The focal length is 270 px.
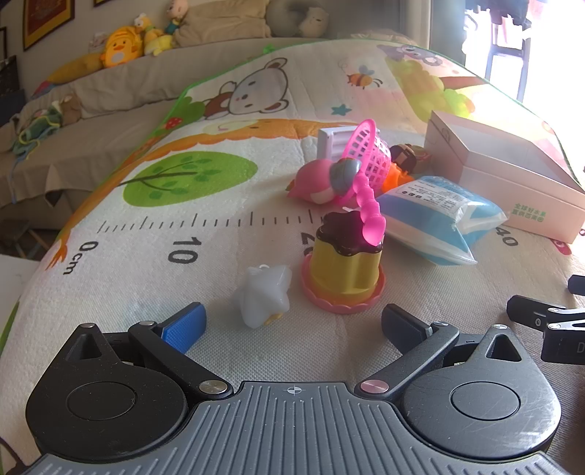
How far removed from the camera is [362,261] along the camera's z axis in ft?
0.465

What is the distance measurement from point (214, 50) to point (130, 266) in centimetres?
125.6

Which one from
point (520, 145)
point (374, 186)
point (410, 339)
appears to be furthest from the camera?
point (520, 145)

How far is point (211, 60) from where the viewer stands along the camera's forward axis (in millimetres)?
1036

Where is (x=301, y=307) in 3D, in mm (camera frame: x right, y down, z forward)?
(4, 40, 161)

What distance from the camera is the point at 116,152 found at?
0.707m

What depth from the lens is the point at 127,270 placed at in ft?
0.573

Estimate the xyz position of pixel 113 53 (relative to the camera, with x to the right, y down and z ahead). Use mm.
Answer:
(-1039, -1076, 1026)

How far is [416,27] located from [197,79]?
987 millimetres

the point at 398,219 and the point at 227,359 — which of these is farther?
the point at 398,219

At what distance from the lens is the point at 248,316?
0.457 ft

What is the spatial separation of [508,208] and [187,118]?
0.766 meters

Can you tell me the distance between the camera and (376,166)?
0.208m

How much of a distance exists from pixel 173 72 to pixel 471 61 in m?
3.462

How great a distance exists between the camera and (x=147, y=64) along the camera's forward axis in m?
1.033

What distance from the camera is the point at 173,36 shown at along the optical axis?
0.985m

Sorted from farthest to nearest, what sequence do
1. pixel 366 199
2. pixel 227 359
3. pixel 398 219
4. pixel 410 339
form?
pixel 398 219 → pixel 366 199 → pixel 227 359 → pixel 410 339

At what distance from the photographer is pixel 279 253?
19.7 centimetres

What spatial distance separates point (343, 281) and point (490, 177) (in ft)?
0.647

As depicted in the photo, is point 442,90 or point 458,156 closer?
point 458,156

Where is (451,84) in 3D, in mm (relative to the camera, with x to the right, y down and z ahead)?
(361, -359, 475)

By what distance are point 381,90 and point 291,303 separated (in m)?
0.557

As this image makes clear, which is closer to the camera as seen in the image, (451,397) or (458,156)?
(451,397)
